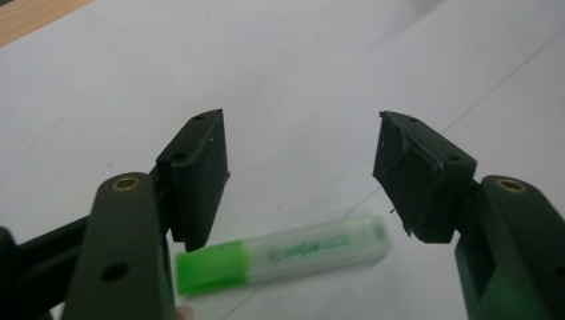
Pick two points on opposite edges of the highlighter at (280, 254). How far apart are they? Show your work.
Actual span: about 2.4 cm
Opposite edges: (277, 234), (285, 276)
Apparent span = sqrt((285 - 277)^2 + (276 - 234)^2) = 43 px
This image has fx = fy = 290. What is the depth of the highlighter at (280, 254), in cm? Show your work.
Distance = focal length * actual span / apparent span = 290 * 2.4 / 43 = 16.2 cm
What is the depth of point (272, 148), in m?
0.200
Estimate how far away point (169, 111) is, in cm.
21.7
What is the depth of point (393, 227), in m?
0.174
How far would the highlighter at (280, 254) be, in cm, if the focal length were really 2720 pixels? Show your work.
Distance = focal length * actual span / apparent span = 2720 * 2.4 / 43 = 151.8 cm
